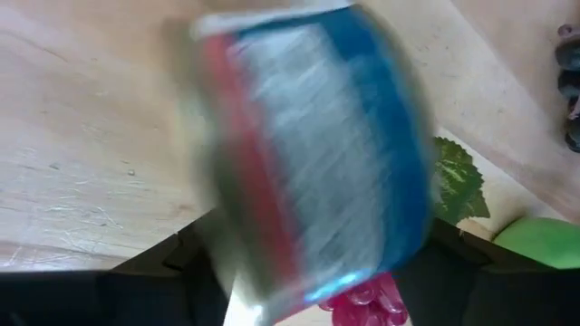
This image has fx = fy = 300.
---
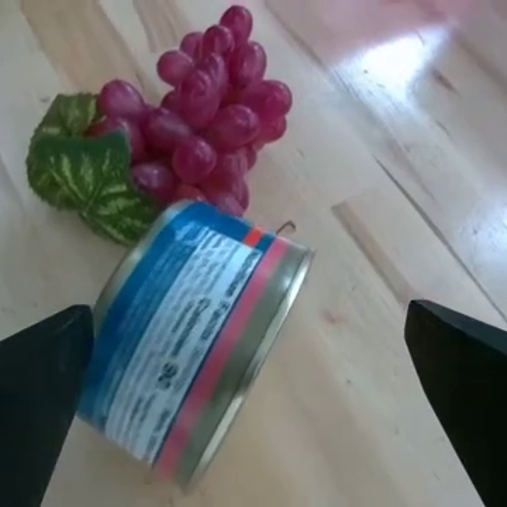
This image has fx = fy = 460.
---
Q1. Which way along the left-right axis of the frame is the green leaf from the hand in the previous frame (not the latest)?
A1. right

